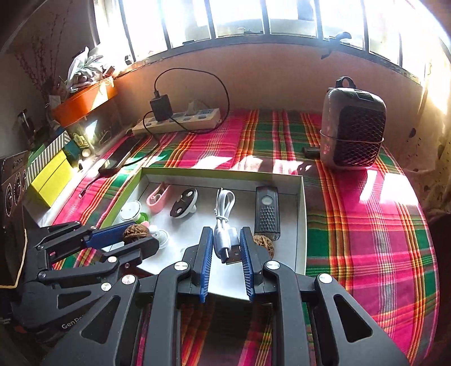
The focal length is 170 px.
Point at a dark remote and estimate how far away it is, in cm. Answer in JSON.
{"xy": [267, 225], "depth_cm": 17.2}
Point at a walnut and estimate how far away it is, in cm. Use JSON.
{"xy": [135, 231], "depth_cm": 13.9}
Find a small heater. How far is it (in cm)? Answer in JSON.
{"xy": [353, 125], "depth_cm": 17.8}
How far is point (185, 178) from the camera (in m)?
0.250
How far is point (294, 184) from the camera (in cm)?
20.7
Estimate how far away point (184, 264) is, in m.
0.080
